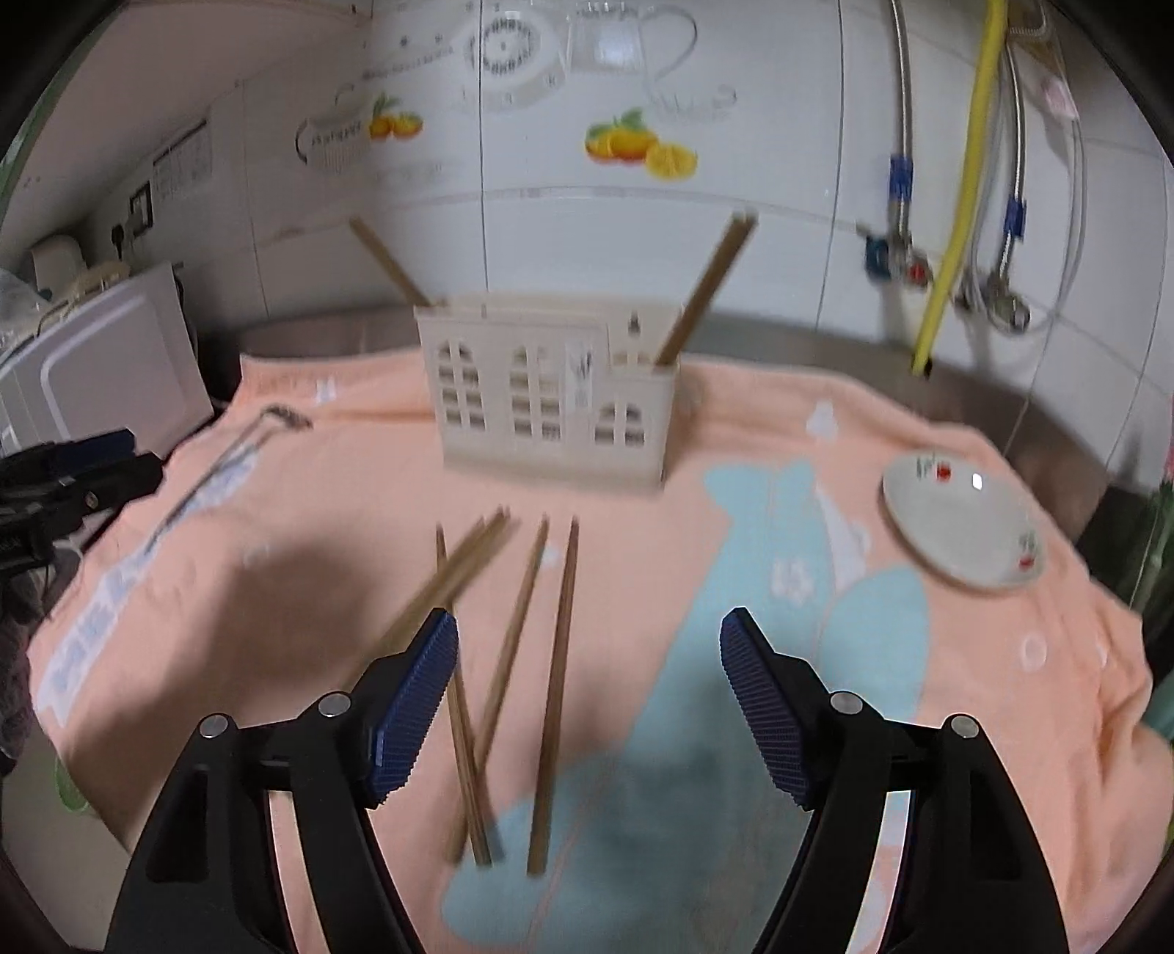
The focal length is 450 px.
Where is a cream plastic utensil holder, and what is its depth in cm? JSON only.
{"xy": [544, 385], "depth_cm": 30.8}
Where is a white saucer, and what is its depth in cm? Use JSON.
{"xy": [963, 521], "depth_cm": 31.5}
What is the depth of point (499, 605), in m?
0.27
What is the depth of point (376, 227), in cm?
38.0
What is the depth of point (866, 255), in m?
0.32
